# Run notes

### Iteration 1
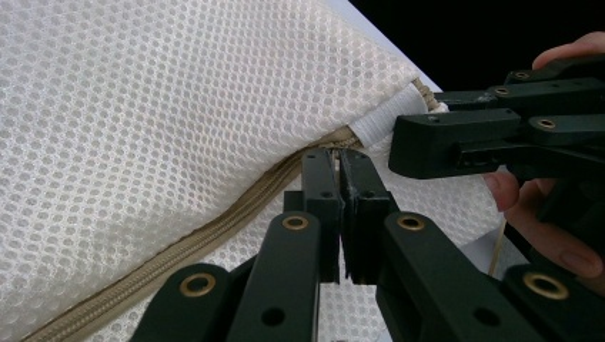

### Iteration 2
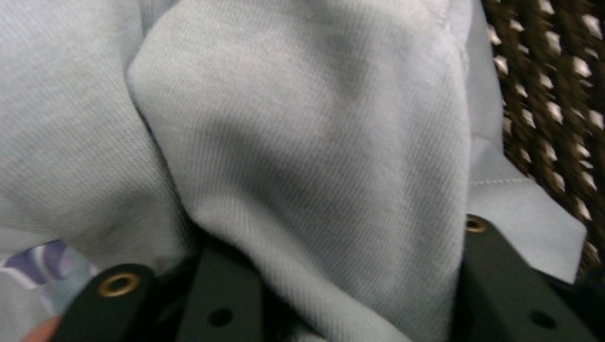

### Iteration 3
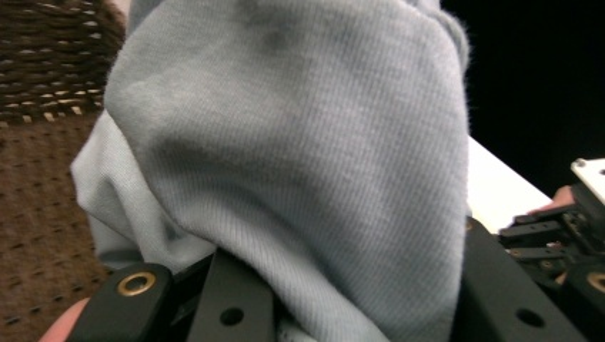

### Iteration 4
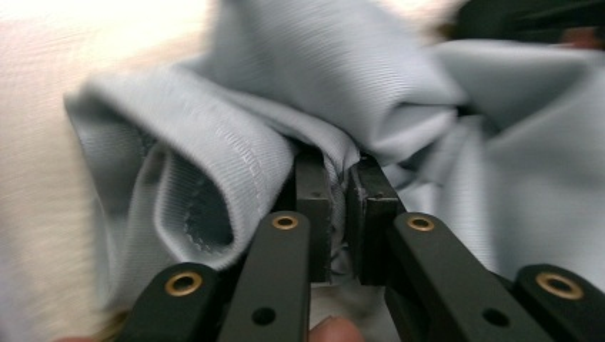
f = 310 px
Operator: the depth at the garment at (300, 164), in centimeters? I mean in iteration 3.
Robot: ~5.8 centimetres
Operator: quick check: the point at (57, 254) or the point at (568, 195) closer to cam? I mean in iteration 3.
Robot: the point at (57, 254)
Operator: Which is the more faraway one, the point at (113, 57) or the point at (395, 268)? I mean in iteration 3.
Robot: the point at (113, 57)
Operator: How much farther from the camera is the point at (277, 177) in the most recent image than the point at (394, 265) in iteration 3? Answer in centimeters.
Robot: 3.0 centimetres
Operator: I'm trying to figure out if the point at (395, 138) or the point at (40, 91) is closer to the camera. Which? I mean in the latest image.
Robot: the point at (395, 138)
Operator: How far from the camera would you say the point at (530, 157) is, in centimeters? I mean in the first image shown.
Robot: ~11.1 centimetres
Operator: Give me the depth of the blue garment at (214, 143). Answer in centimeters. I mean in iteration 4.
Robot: ~7.9 centimetres
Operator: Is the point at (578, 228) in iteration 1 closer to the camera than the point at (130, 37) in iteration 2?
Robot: no
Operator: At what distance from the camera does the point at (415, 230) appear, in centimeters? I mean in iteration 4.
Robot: ~6.8 centimetres
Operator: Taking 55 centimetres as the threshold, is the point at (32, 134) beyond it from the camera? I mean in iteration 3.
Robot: no
